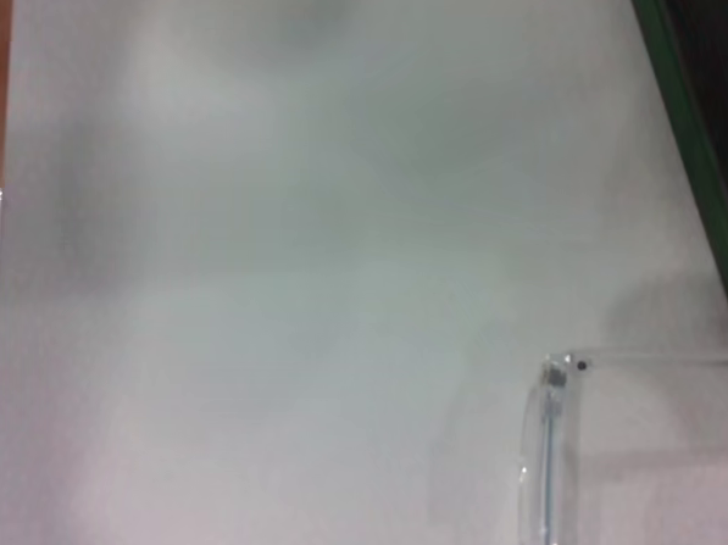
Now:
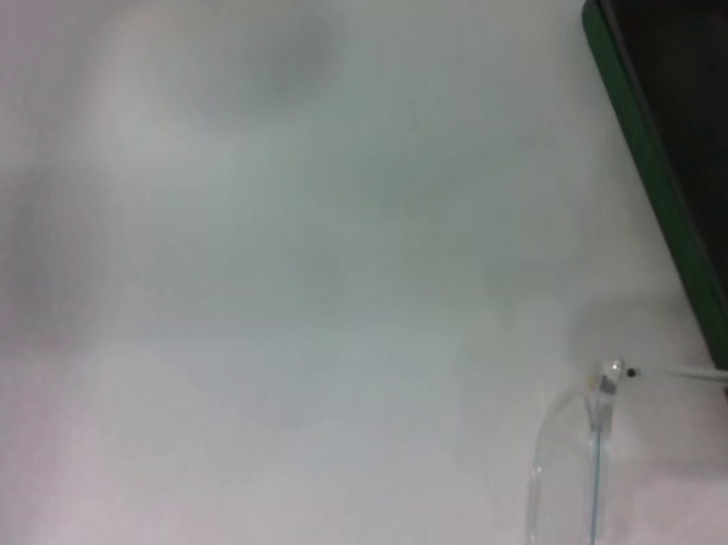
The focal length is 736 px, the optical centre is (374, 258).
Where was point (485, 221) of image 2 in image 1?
[508, 157]
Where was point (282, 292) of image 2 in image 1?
[310, 232]
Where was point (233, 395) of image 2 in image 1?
[267, 331]
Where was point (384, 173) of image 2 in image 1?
[407, 114]
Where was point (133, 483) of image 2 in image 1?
[175, 416]
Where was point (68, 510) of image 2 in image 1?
[115, 442]
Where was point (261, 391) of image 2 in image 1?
[294, 327]
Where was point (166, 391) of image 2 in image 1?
[203, 329]
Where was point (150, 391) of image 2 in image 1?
[188, 330]
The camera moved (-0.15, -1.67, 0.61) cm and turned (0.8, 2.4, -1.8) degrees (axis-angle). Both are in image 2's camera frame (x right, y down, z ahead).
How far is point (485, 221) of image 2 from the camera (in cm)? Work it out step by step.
Same point in image 1: (508, 157)
Lens distortion: small
Without the rotation = (508, 157) rotated by (-0.8, -2.4, 1.8) degrees = (479, 172)
Shift in y = 172 − 221 = -49 px
Pixels from centre = 172 − 258 = -86 px
Depth = (focal length × move down − pixels from centre × move ahead) ÷ shift = (736 × (-1.67) − (-86) × 0.61) ÷ (-49) = (-1229.12 − (-52.46)) ÷ (-49) = -1176.66 ÷ (-49) = 24.0 cm
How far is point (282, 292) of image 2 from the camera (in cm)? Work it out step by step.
Same point in image 1: (310, 232)
Lens distortion: small
Without the rotation = (310, 232) rotated by (-0.8, -2.4, 1.8) degrees = (280, 240)
Shift in y = 240 − 292 = -52 px
Pixels from centre = 240 − 258 = -18 px
Depth = (focal length × move down − pixels from centre × move ahead) ÷ shift = (736 × (-1.67) − (-18) × 0.61) ÷ (-52) = (-1229.12 − (-10.98)) ÷ (-52) = -1218.14 ÷ (-52) = 23.4 cm
